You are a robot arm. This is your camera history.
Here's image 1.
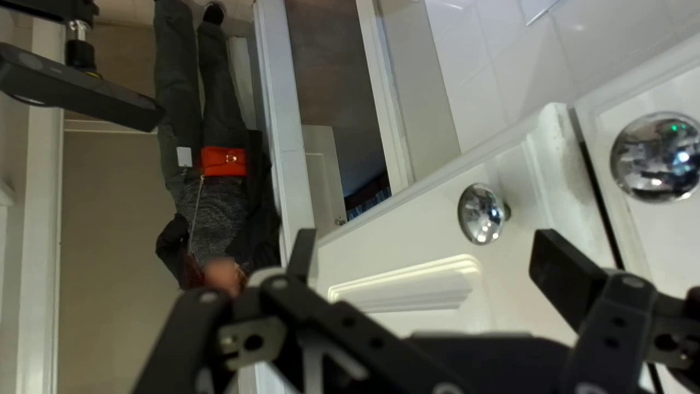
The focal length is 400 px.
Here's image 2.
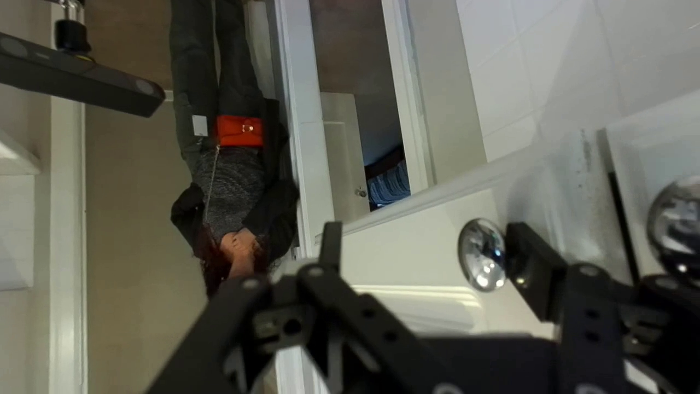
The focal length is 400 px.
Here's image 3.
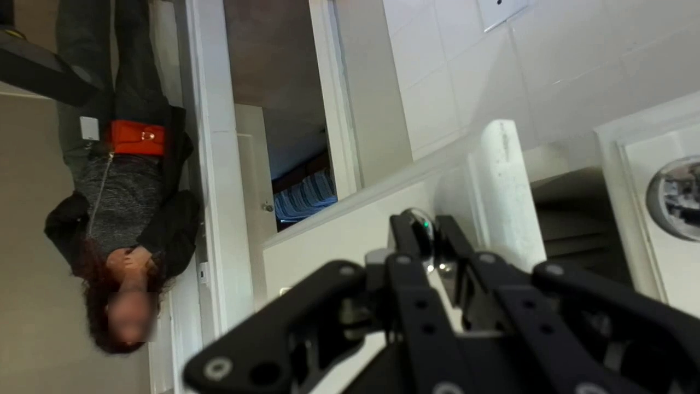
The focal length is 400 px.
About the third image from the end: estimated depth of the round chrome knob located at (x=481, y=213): 20.5 cm
